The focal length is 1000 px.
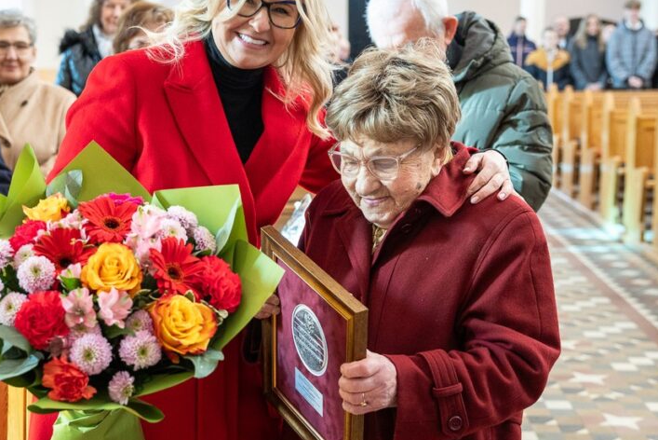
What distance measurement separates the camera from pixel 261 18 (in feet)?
6.43

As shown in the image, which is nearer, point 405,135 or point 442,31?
point 405,135

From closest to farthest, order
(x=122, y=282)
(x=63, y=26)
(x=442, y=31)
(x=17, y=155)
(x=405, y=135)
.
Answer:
(x=122, y=282) < (x=405, y=135) < (x=442, y=31) < (x=17, y=155) < (x=63, y=26)

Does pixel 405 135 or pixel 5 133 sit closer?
pixel 405 135

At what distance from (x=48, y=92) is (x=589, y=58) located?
11.5 m

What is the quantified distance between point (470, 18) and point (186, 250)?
6.24 ft

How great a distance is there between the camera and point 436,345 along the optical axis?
1758 mm

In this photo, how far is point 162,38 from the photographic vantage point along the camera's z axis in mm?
2171

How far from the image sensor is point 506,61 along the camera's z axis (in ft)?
10.5

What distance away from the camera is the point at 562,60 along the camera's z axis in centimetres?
1524

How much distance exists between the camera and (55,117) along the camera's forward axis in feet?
13.8

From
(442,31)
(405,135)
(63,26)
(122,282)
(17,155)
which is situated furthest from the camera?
(63,26)

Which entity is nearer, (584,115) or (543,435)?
(543,435)

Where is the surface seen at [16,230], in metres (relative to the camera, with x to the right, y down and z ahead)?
(-0.48, 0.02, 1.53)

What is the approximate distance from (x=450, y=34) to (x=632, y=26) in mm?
11342

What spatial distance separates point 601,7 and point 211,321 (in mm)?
21581

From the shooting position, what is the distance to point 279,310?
6.00 feet

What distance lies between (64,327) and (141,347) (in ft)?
0.37

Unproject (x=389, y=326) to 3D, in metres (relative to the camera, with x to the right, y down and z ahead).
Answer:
(0.11, 0.19, 1.79)

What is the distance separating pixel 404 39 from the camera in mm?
2842

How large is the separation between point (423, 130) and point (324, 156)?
0.68 meters

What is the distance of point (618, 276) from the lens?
7.44 m

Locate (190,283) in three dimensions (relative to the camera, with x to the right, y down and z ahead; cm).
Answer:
(-21, 10, 151)
